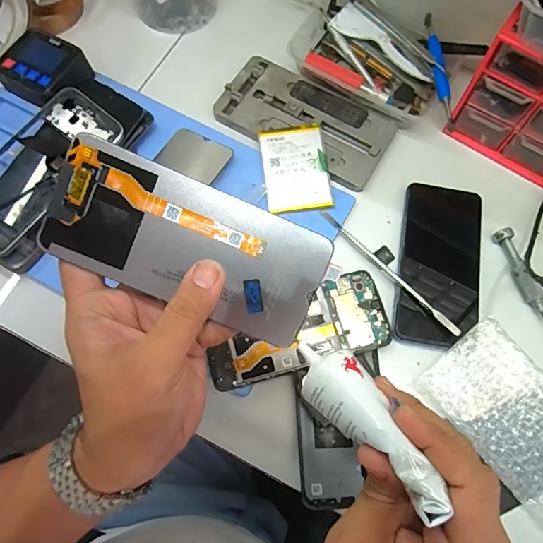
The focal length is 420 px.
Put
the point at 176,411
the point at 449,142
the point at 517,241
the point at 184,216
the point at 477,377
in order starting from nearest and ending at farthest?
the point at 176,411 → the point at 184,216 → the point at 477,377 → the point at 517,241 → the point at 449,142

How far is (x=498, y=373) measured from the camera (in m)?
0.342

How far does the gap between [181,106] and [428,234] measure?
0.962 ft

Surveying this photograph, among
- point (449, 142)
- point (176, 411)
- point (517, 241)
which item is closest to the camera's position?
point (176, 411)

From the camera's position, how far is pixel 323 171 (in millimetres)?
420

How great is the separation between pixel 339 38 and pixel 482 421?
0.406 meters

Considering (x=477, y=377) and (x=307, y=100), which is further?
(x=307, y=100)

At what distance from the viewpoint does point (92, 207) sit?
238 mm

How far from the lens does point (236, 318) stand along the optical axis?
246 mm

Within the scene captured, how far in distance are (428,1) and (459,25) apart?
0.128 feet

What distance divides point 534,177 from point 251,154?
29.1cm

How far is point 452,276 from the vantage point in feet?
1.278

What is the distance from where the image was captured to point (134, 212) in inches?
9.40

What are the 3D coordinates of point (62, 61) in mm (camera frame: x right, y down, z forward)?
(-211, -211, 441)

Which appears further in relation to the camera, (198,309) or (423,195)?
(423,195)

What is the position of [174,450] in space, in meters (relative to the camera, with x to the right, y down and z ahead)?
(-0.058, 0.106, 0.244)

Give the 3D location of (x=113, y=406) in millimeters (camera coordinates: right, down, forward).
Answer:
(-79, 68, 209)

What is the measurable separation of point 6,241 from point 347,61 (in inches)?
15.31

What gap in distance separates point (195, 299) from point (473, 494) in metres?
0.159

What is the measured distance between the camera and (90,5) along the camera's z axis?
512mm

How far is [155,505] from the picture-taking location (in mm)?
458

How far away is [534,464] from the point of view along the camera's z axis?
1.059 feet
